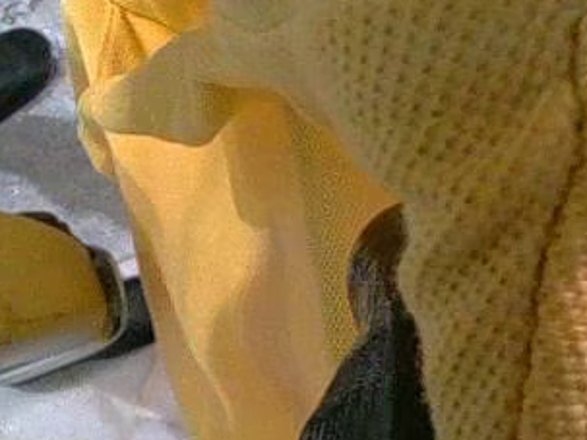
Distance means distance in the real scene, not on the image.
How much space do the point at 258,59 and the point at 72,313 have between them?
317 mm

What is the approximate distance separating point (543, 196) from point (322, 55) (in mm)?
22

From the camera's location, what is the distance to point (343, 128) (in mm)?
65

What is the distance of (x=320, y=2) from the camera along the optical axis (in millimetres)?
65

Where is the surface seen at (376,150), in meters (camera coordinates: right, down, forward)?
(0.007, -0.006, 0.062)

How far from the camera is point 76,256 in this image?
41.5 cm

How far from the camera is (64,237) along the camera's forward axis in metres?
0.411

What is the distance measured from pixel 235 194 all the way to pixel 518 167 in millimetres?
99

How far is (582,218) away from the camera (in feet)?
0.183

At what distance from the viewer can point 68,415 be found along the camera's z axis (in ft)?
2.458

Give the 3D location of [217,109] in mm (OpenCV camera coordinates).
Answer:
(-12, -18, 131)

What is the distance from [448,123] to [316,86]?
1.4cm

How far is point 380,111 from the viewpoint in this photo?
61 mm

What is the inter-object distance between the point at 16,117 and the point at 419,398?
2.548 ft

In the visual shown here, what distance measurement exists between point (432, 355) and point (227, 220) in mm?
101

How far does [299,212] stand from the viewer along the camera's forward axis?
0.432 feet

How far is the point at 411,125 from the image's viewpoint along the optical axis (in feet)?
0.196

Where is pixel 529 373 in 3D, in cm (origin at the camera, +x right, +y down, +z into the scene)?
(1.7, 1.1, 5.5)
